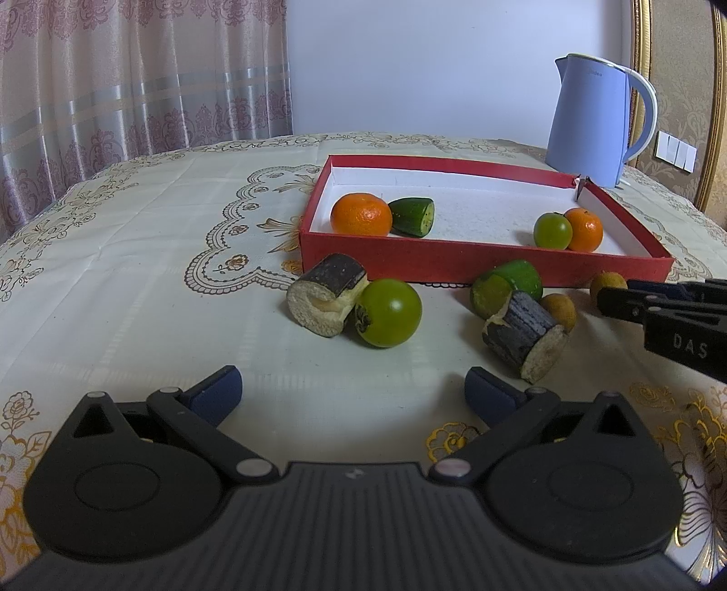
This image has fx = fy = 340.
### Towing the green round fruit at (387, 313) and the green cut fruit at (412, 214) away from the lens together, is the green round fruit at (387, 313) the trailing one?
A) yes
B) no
A) yes

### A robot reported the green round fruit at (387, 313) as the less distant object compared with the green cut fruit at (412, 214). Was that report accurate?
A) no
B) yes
B) yes

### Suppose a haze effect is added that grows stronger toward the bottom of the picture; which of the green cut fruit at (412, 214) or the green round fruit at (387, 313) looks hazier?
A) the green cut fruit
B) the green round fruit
B) the green round fruit

